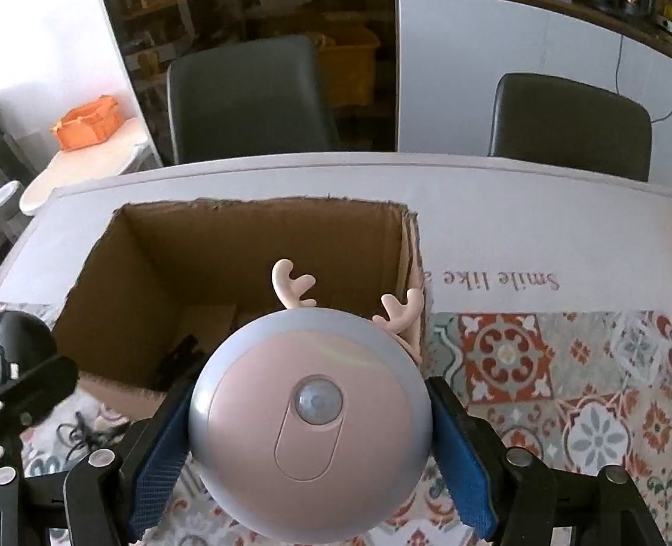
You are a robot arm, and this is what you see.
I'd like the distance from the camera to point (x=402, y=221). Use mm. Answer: Seen from the camera, point (x=402, y=221) lies at a depth of 249 millimetres.
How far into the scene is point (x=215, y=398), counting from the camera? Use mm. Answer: The range from the camera to point (x=215, y=398) is 89 millimetres.
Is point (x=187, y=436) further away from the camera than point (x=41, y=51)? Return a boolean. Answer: false
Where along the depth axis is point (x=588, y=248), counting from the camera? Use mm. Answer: Point (x=588, y=248) has a depth from the camera of 418 millimetres.
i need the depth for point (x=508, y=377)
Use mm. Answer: The camera's distance to point (x=508, y=377) comes out to 318 millimetres.
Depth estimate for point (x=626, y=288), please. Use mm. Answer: Along the camera's viewing axis, point (x=626, y=288) is 373 millimetres out.
